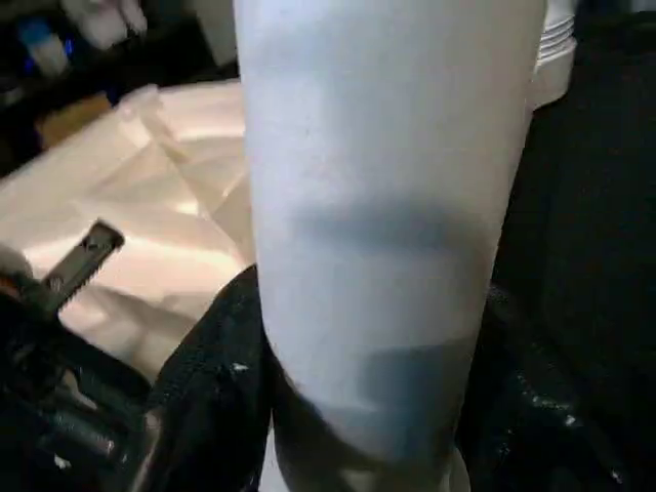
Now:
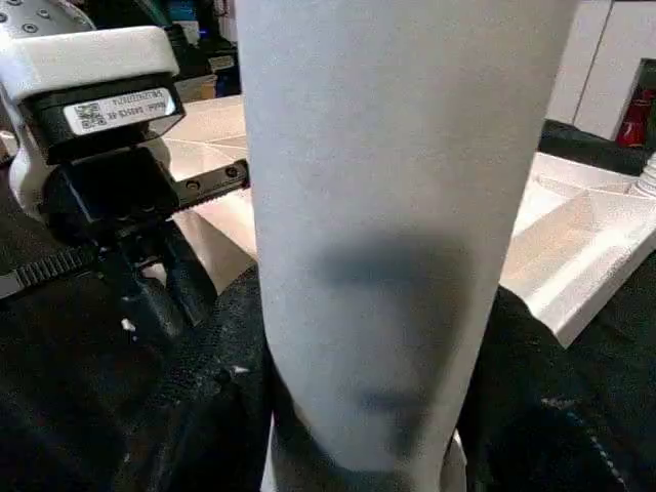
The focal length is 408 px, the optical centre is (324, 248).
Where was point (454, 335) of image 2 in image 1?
on the gripper
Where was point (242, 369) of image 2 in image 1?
on the gripper
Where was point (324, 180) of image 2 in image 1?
moved
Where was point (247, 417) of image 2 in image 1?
on the gripper
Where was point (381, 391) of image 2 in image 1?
moved
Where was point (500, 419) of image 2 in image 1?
on the gripper
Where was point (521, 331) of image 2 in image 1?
on the gripper
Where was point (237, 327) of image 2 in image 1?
on the gripper
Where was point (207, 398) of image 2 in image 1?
on the gripper
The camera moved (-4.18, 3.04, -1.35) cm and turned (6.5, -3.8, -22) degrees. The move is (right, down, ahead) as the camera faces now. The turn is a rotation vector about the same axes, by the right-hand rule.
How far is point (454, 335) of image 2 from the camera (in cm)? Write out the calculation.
Match in image 1: it moves with the camera, so can't triangulate
Depth by eye ≈ 6.0 cm
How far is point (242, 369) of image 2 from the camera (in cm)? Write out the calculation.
Match in image 1: it moves with the camera, so can't triangulate
Depth by eye ≈ 6.4 cm
